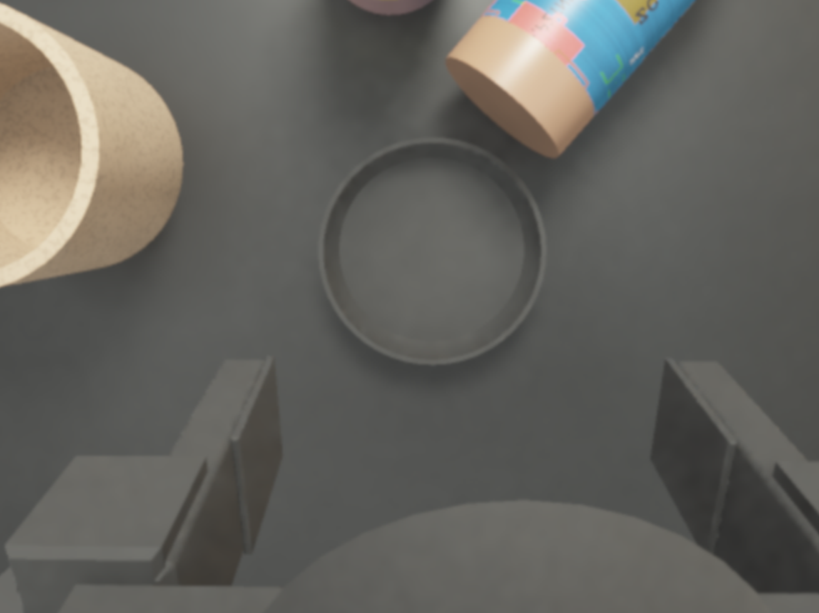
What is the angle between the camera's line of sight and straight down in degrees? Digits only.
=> 9
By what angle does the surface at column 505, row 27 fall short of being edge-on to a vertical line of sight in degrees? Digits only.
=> 53
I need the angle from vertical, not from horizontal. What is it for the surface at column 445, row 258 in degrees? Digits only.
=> 90
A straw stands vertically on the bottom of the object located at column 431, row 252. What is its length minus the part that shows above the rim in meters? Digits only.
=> 0.01
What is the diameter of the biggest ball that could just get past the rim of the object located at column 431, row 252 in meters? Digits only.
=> 0.07
